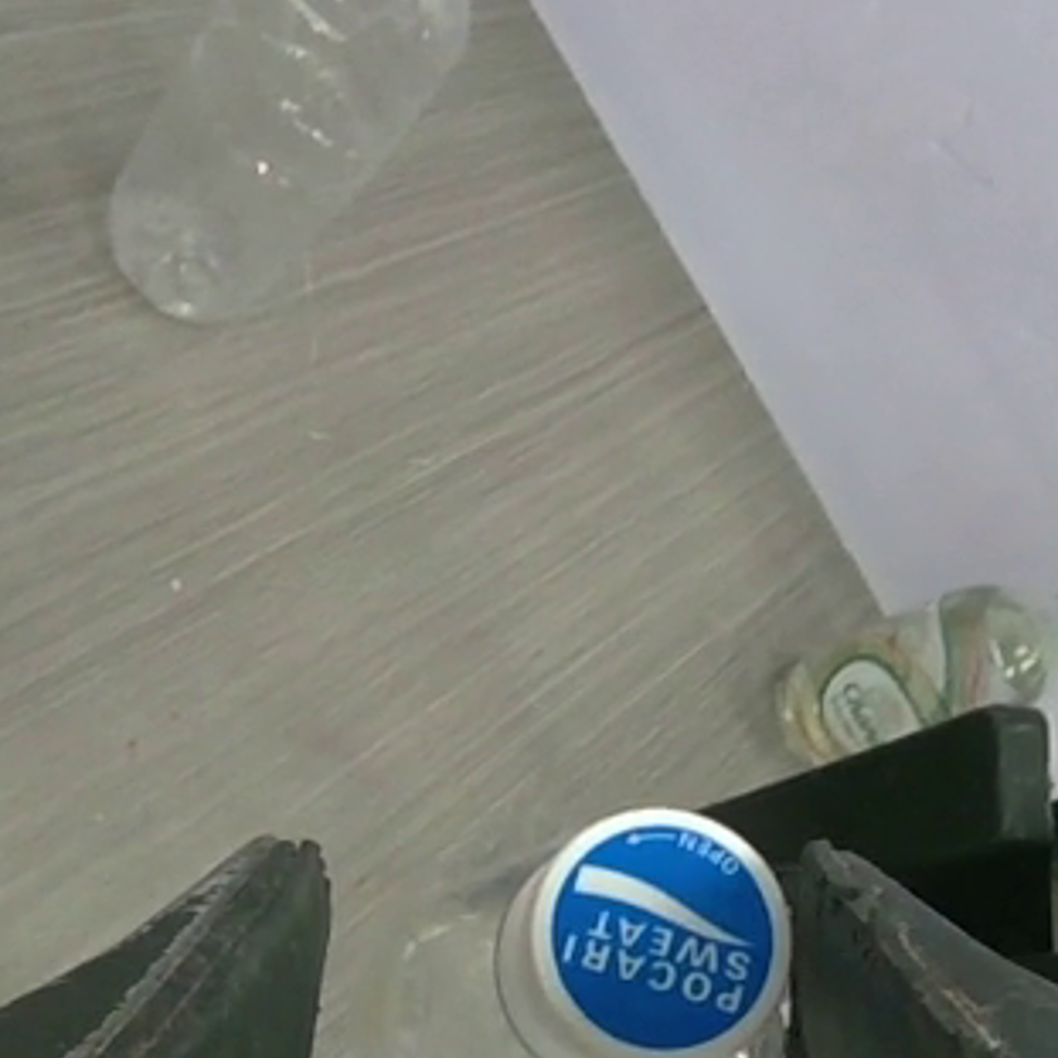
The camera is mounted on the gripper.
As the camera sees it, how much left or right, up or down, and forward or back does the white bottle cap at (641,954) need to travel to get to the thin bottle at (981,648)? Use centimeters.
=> 16.6 centimeters right / 5.5 centimeters up / 44.1 centimeters forward
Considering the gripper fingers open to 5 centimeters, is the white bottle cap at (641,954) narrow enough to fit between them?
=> yes
